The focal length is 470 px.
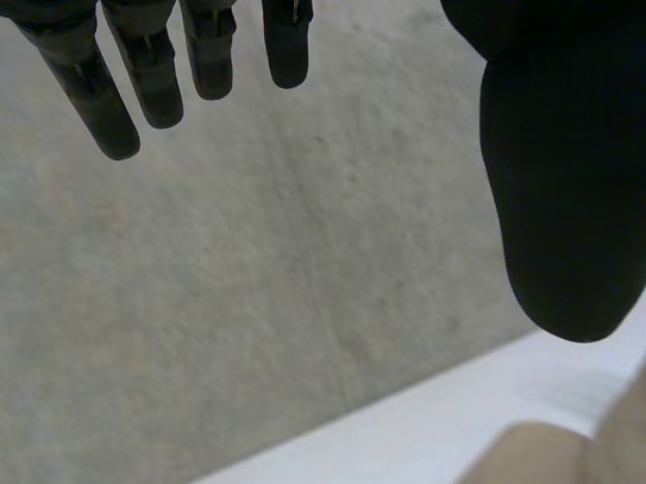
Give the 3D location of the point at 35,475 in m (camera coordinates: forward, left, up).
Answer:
(0.600, 0.391, -0.317)

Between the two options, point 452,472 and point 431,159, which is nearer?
point 452,472

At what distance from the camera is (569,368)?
2.315ft

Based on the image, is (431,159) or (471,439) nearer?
(471,439)

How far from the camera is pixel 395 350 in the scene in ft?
2.490

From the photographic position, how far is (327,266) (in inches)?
28.49

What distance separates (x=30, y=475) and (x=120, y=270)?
303 mm

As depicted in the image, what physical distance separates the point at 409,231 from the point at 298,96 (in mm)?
274

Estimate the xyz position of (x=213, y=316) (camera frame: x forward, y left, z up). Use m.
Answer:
(0.671, 0.160, -0.109)

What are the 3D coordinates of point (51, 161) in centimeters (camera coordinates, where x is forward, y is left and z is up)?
(60.7, 36.1, 10.8)

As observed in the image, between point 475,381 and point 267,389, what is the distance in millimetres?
326

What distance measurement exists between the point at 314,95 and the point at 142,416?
535 millimetres

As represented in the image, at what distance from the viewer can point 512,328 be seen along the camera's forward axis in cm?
82.6

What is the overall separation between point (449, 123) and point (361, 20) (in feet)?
0.703

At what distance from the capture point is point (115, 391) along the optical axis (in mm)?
631

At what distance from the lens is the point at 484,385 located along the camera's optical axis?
71.7 cm

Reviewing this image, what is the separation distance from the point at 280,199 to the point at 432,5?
1.329 ft

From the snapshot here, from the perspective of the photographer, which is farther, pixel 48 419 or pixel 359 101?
pixel 359 101

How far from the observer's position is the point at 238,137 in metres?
0.681

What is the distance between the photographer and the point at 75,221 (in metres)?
0.616

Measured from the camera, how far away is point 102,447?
2.052 ft
